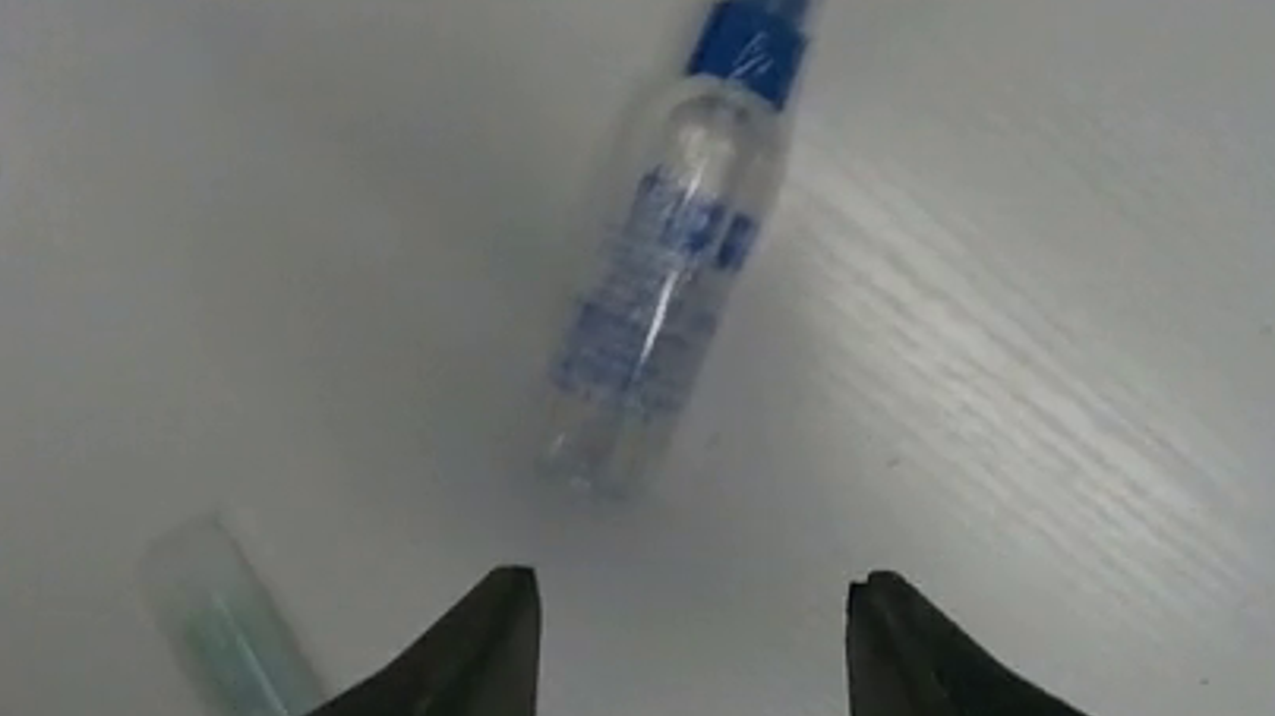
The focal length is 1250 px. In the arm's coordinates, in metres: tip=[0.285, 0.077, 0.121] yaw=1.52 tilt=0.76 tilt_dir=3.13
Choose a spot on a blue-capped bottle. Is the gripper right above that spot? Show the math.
Blue-capped bottle: pixel (708, 146)
Spot straight below the gripper: (721, 458)
Gap right in the picture ≈ -0.002 m
Gap up in the picture ≈ 0.069 m
Picture right, in the arm's axes = (cos(yaw), sin(yaw)) = (cos(1.52), sin(1.52)) = (0.051, 0.999)
Picture up, in the arm's axes = (-sin(yaw), cos(yaw)) = (-0.999, 0.051)
Move = gap right · picture right + gap up · picture up = -0.002 · (0.051, 0.999) + 0.069 · (-0.999, 0.051) = (-0.069, 0.002) m
Target = tip + move = (0.285, 0.077) + (-0.069, 0.002) = (0.216, 0.079) m
Distance to move = √((-0.069)² + 0.002²) = 0.069 m
Lined up (within 0.02 m)? 0.069 ≥ 0.02, so no
